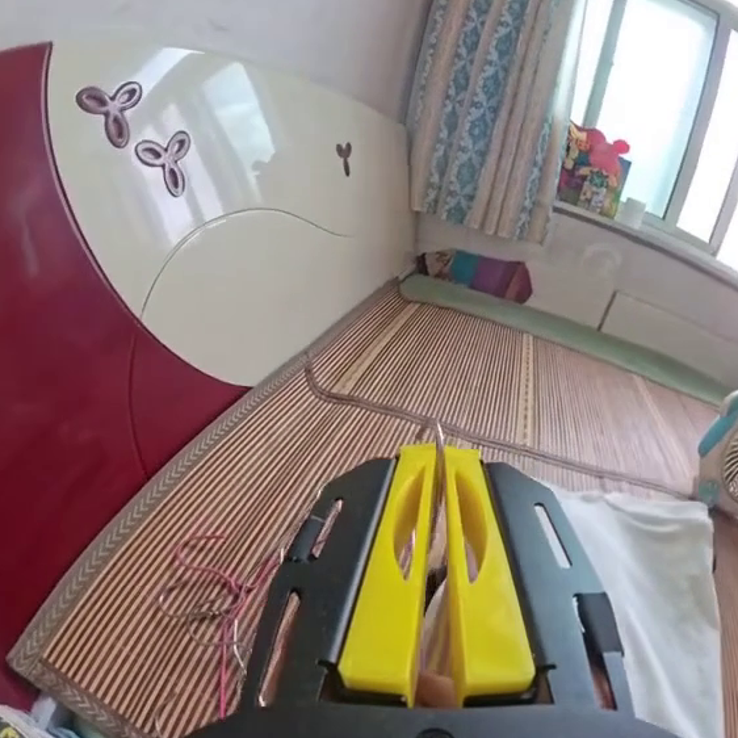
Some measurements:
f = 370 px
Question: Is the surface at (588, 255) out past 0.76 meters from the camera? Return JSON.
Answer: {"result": true}

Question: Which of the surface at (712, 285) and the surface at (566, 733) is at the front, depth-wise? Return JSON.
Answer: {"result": "surface at (566, 733)"}

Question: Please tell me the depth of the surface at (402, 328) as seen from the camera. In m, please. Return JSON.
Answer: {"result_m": 1.38}

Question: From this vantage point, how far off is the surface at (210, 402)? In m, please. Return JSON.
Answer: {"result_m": 0.65}

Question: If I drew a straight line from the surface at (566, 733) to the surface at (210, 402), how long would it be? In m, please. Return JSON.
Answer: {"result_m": 0.69}

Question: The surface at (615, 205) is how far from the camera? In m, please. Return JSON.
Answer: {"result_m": 1.62}

